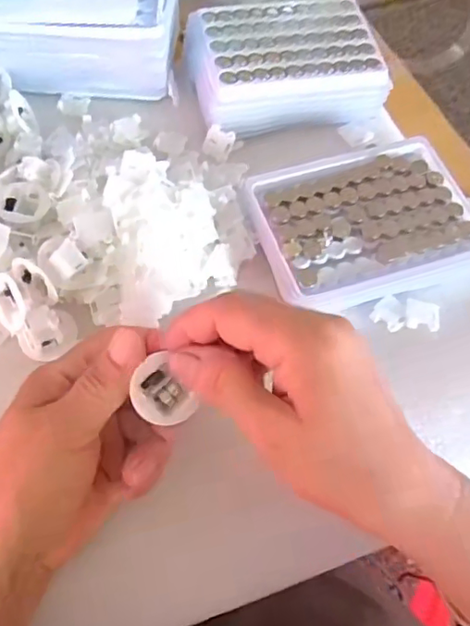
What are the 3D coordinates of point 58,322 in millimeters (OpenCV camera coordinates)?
(-103, 5, 324)

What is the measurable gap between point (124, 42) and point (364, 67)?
0.165m

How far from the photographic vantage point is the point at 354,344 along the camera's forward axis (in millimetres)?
225

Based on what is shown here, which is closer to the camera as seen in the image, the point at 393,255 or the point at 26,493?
the point at 26,493

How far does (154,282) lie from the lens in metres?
0.325

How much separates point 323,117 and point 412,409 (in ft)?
0.713

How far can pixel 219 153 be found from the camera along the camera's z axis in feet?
1.321

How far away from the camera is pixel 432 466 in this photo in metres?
0.225

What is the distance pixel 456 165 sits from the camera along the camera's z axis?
0.447 m

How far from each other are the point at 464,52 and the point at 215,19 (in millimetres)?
1501

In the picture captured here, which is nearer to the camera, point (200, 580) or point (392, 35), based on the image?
point (200, 580)

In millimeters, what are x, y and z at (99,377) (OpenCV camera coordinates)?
(-60, 29, 246)

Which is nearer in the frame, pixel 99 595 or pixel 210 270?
pixel 99 595

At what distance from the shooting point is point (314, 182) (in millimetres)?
367

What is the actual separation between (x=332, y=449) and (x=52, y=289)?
18.9cm

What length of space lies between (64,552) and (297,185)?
0.252 meters

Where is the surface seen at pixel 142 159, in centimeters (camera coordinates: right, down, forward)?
(-5.8, -9.5, 35.6)

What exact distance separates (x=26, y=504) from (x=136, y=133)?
0.275m

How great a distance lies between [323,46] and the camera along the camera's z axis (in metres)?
0.413

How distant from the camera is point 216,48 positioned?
0.405 m

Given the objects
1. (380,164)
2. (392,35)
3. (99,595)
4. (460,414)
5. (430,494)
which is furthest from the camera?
(392,35)

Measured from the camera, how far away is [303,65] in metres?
0.402

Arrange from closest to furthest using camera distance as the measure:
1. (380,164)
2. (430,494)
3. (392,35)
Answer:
(430,494) → (380,164) → (392,35)
